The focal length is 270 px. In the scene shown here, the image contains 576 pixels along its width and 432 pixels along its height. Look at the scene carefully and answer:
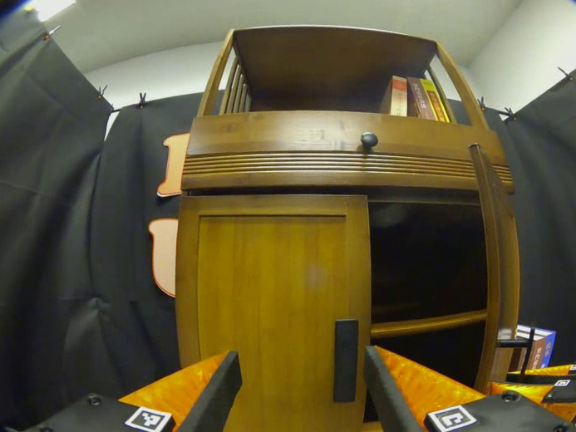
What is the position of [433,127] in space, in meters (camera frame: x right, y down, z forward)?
(0.251, -0.181, 0.393)

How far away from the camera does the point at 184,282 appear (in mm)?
348

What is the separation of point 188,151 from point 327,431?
56.8cm

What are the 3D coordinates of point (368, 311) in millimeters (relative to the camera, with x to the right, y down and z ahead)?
(111, 150, 334)

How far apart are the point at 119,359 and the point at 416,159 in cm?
119.0

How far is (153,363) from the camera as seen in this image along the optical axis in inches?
34.22

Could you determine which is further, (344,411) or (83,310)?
(83,310)

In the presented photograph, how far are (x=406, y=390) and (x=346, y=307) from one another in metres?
0.26

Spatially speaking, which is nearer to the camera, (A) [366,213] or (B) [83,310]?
(A) [366,213]

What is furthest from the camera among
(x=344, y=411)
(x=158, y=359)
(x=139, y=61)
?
(x=139, y=61)

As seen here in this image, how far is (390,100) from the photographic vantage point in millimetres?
600

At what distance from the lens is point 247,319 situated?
340 millimetres

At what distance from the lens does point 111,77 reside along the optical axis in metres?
1.76

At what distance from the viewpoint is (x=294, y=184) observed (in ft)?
1.23

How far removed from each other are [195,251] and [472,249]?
21.86 inches

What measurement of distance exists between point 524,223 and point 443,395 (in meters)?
1.24

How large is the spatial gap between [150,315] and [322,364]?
2.776 ft

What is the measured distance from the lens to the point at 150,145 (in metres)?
1.02

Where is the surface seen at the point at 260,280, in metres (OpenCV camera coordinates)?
(-0.038, 0.100, 0.354)

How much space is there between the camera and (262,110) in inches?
34.84

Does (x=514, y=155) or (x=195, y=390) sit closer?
(x=195, y=390)

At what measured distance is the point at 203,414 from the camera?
7.3 centimetres

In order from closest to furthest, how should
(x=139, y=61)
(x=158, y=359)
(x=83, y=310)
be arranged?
1. (x=83, y=310)
2. (x=158, y=359)
3. (x=139, y=61)
